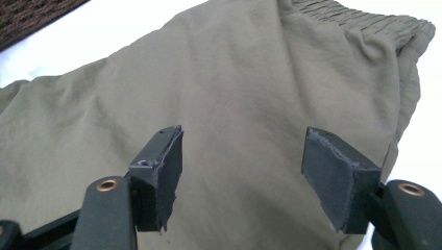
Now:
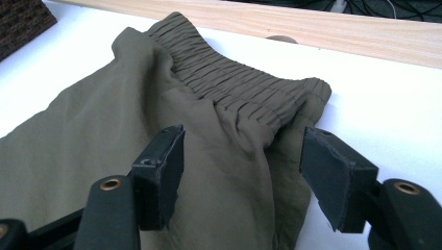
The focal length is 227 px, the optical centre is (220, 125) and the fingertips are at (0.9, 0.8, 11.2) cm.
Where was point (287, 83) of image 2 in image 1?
[401, 17]
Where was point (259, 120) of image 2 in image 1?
[387, 34]
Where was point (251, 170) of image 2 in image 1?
[378, 73]
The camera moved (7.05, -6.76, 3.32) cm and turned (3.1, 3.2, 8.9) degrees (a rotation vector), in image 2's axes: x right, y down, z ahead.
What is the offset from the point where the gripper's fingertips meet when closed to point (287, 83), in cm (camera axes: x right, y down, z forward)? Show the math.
Same point in image 1: (401, 17)
Lens distortion: small
Without the rotation = (401, 17) rotated by (-3.1, -3.2, -8.9) degrees = (360, 12)
Shift in x = 360 − 287 = 73 px
Pixels from centre = 360 − 220 = 140 px
Depth = (focal length × move right − pixels from centre × move ahead) ÷ shift = (227 × 7.05 − 140 × 3.32) ÷ 73 = (1600.35 − 464.8) ÷ 73 = 1135.55 ÷ 73 = 15.6 cm
Right of the camera = (x − centre x) × depth ÷ focal length = (287 − 220) × 15.6 ÷ 227 = 4.6 cm
Down from the camera = (y − centre y) × depth ÷ focal length = (83 − 125) × 15.6 ÷ 227 = -2.9 cm
Offset = (right, down, depth) − fingertips = (4.6, -2.9, 15.6) − (0.9, 0.8, 11.2) = (3.7, -3.7, 4.4) cm
Is that point where the fingertips would close? no
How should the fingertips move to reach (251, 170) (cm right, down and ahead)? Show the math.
Same point in image 1: (378, 73)
Lens distortion: small
Without the rotation = (378, 73) rotated by (-3.1, -3.2, -8.9) degrees = (350, 66)
Shift in y = 66 − 170 = -104 px
Pixels from centre = 66 − 125 = -59 px
Depth = (focal length × move down − pixels from centre × move ahead) ÷ shift = (227 × (-6.76) − (-59) × 3.32) ÷ (-104) = (-1534.52 − (-195.88)) ÷ (-104) = -1338.64 ÷ (-104) = 12.9 cm
Right of the camera = (x − centre x) × depth ÷ focal length = (251 − 220) × 12.9 ÷ 227 = 1.8 cm
Down from the camera = (y − centre y) × depth ÷ focal length = (170 − 125) × 12.9 ÷ 227 = 2.6 cm
Offset = (right, down, depth) − fingertips = (1.8, 2.6, 12.9) − (0.9, 0.8, 11.2) = (0.9, 1.8, 1.7) cm
Is that point where the fingertips would close? no
